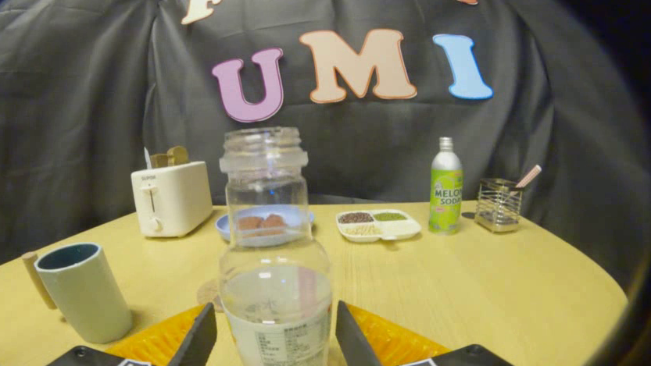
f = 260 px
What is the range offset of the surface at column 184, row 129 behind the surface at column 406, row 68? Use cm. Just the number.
23.0

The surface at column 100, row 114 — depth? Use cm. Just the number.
68.6

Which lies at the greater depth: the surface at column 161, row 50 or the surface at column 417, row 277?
surface at column 161, row 50

